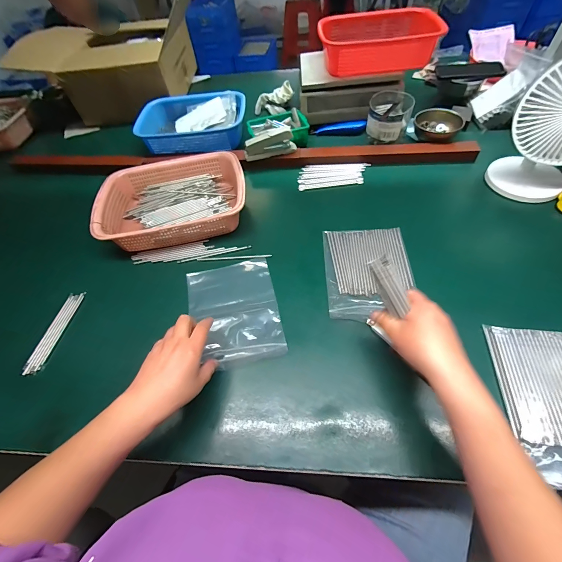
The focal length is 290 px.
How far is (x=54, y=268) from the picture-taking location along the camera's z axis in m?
1.041

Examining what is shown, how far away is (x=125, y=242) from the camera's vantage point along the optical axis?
1.781ft

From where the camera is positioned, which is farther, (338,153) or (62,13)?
(62,13)

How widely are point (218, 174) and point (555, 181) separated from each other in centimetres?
71.1

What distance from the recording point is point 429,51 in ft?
2.244

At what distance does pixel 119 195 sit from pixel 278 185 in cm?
38.3

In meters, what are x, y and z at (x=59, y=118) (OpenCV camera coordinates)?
(-0.726, -0.533, 0.941)

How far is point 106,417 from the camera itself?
29.6 centimetres

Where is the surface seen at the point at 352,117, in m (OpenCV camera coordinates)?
(0.200, -0.458, 0.804)

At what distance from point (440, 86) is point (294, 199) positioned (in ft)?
1.675

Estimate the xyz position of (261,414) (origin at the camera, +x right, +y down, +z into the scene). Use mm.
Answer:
(-26, 180, 389)

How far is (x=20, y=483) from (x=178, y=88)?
1037 mm

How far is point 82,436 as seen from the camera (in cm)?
29.0

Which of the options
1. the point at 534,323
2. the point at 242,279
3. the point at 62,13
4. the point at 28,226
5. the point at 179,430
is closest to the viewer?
the point at 179,430

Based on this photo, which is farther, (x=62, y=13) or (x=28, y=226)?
(x=62, y=13)

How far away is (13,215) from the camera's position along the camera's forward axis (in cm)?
88.2

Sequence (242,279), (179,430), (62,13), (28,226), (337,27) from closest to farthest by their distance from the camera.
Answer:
(179,430), (242,279), (337,27), (28,226), (62,13)

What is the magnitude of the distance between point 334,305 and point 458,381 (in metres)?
0.215

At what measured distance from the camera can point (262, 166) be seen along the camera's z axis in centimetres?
73.3

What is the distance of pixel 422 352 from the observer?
0.305 meters

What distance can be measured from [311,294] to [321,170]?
1.177 feet

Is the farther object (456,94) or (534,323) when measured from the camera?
(456,94)

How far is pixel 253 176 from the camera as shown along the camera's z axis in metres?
0.744
